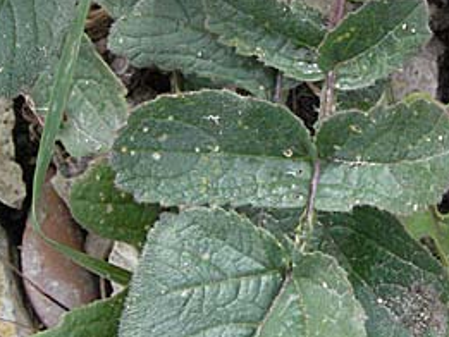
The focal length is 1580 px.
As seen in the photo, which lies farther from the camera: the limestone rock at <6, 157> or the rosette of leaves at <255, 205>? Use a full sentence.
Of the pair the limestone rock at <6, 157> and the rosette of leaves at <255, 205>, the one farther out is the limestone rock.

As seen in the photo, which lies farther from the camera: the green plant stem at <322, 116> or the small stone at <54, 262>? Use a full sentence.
Of the pair the green plant stem at <322, 116> and the small stone at <54, 262>, the one farther out is the small stone.

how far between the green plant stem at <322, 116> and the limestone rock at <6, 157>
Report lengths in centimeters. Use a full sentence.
The limestone rock at <6, 157> lies at a distance from the green plant stem at <322, 116> of about 13.8 centimeters.

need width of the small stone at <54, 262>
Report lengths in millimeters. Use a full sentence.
The span of the small stone at <54, 262> from edge to edge is 22 millimeters.

